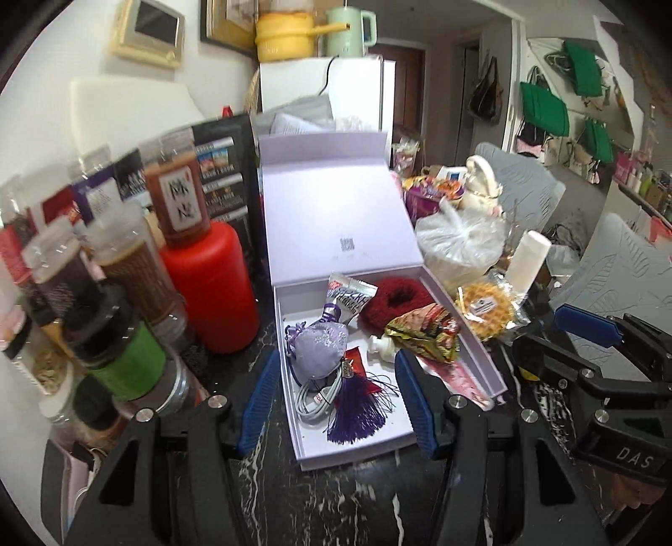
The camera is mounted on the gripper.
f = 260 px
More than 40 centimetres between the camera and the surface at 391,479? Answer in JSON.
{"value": false}
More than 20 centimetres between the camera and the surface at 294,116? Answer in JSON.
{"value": true}
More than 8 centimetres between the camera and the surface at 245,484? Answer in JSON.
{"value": true}
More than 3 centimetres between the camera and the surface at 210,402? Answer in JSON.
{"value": true}
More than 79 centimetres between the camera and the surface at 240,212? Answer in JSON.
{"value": false}
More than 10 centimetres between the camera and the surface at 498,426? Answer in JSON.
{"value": false}
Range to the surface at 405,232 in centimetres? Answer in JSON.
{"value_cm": 38.2}
